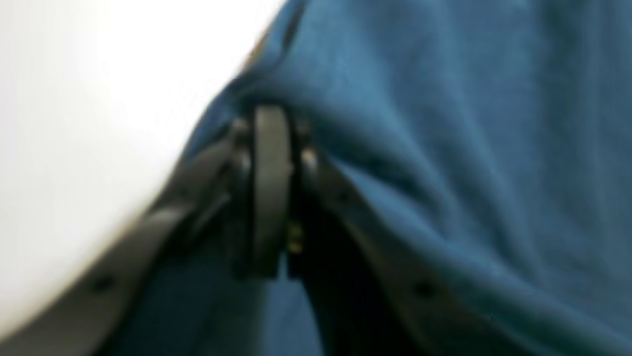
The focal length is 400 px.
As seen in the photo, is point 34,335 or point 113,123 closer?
point 34,335

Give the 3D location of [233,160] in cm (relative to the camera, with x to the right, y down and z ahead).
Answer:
(-2.0, -0.4, 9.5)

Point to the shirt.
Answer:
[483,112]

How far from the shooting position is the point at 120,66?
98mm

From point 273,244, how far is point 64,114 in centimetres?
6.2

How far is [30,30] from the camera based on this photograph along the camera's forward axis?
8.8 cm

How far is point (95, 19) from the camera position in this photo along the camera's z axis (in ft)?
0.313

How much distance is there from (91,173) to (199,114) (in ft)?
0.107

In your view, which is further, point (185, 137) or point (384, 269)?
point (185, 137)

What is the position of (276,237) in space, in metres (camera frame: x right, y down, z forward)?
(-0.010, 0.015, 0.103)

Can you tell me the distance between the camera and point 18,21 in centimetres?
8.7

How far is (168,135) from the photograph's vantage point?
104 millimetres

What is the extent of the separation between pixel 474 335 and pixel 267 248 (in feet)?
0.182

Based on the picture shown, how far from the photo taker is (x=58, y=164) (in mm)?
91

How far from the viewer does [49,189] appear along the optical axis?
0.091 meters

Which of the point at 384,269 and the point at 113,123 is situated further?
the point at 113,123

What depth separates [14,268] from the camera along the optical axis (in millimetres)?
87

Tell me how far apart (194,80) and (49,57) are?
0.036 meters
